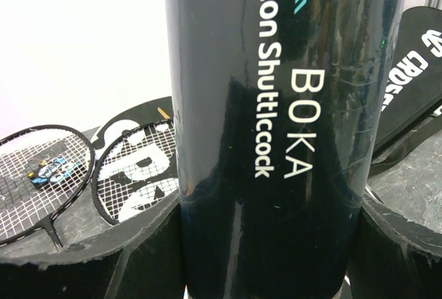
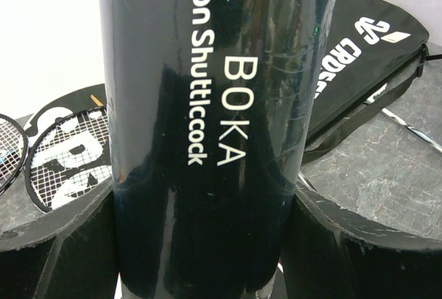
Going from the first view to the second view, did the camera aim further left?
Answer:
no
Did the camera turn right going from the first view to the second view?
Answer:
yes
